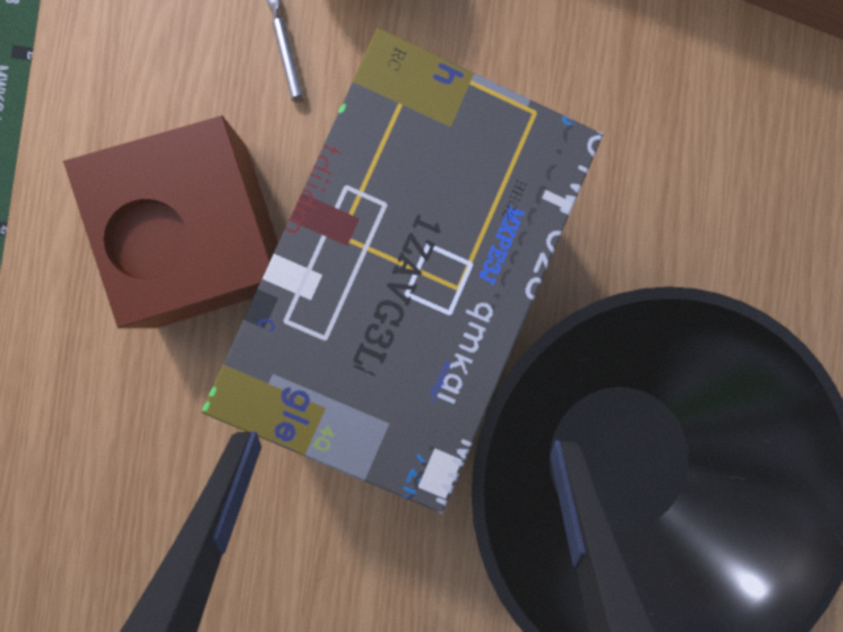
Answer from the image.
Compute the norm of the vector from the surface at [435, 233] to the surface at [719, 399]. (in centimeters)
16.5 cm
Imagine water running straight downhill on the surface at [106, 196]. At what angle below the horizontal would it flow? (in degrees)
0 deg
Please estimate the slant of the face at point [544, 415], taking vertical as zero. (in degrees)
49 deg
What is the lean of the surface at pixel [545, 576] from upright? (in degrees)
44 deg
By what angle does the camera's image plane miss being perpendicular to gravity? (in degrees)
4 deg
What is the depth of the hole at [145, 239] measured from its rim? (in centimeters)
0.7 cm
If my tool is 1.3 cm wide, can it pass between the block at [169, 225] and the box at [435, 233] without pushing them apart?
No
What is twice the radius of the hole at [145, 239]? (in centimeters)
3.4 cm
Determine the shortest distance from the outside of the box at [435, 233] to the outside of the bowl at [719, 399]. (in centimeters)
0.7 cm
